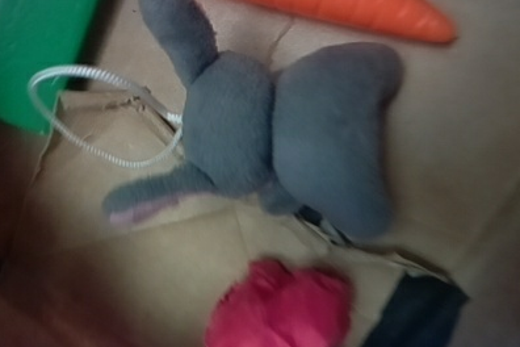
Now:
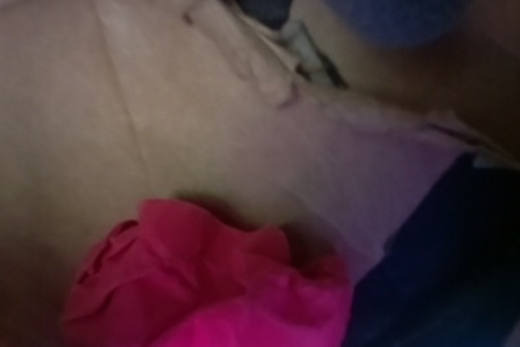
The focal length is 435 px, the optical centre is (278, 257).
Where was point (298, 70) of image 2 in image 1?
[330, 240]
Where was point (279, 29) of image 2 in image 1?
[319, 225]
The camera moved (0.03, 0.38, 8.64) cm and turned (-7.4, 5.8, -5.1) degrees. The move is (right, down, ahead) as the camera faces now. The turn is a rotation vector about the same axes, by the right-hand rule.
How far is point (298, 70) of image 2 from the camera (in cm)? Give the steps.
Same point in image 1: (330, 240)
Lens distortion: small
Corrected for the turn = (330, 240) rotated by (7.4, -5.8, 5.1) degrees = (290, 186)
Parallax in y = 186 - 70 = 116 px
Pixels from centre = 186 - 257 = -71 px
Depth = (focal length * move down - pixels from centre * move ahead) / parallax = (435 * 0.38 - (-71) * 8.64) / 116 = (165.3 - (-613.44)) / 116 = 778.74 / 116 = 6.7 cm
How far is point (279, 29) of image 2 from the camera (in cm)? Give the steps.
Same point in image 1: (319, 225)
Lens distortion: small
Corrected for the turn = (319, 225) rotated by (7.4, -5.8, 5.1) degrees = (280, 170)
Parallax in y = 170 - 29 = 141 px
Pixels from centre = 170 - 257 = -87 px
Depth = (focal length * move down - pixels from centre * move ahead) / parallax = (435 * 0.38 - (-87) * 8.64) / 141 = (165.3 - (-751.68)) / 141 = 916.98 / 141 = 6.5 cm
